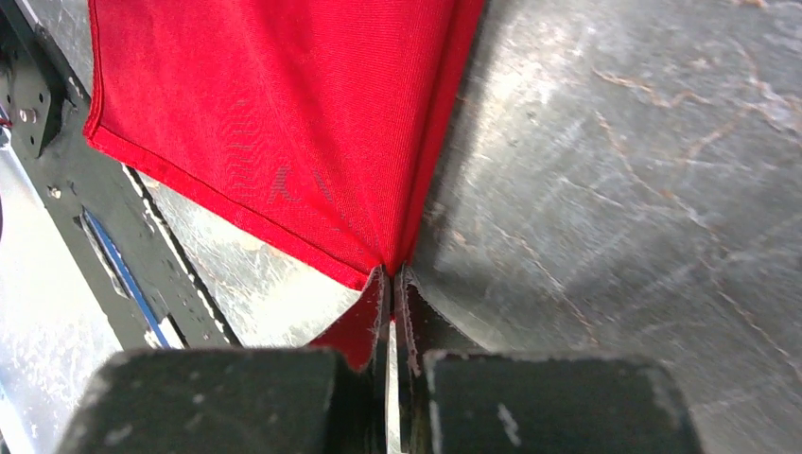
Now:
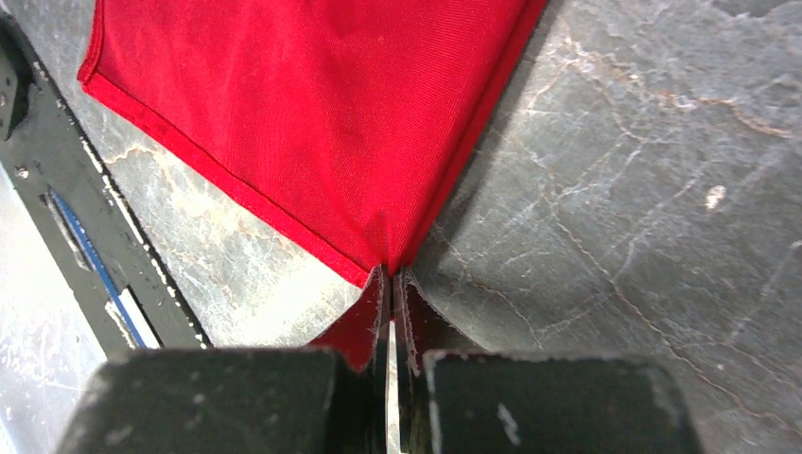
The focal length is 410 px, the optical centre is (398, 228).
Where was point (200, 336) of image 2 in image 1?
hidden
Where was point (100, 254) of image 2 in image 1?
[138, 281]
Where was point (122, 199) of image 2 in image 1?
[165, 225]
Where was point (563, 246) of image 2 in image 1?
[724, 317]
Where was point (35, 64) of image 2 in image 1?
[70, 80]
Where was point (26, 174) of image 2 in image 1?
[58, 194]
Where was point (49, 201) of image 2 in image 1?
[84, 224]
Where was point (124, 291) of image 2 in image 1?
[164, 320]
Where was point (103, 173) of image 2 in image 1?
[144, 197]
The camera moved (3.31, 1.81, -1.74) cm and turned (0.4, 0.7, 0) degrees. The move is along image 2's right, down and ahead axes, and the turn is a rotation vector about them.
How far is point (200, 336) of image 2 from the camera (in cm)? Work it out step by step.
In image 1: hidden, so can't triangulate
Depth by eye ~ 23.6 cm
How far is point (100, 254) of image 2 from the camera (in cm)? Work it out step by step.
In image 1: (138, 281)
Lens distortion: small
With the camera's turn undone = (138, 281) rotated by (-0.4, -0.7, 0) degrees = (131, 284)
Disparity in x = 131 - 100 = 31 px
Pixels from centre = 131 - 398 = -267 px
Depth = (focal length * move right - pixels from centre * move ahead) / disparity = (410 * 3.31 - (-267) * (-1.74)) / 31 = (1357.1 - 464.58) / 31 = 892.52 / 31 = 28.8 cm
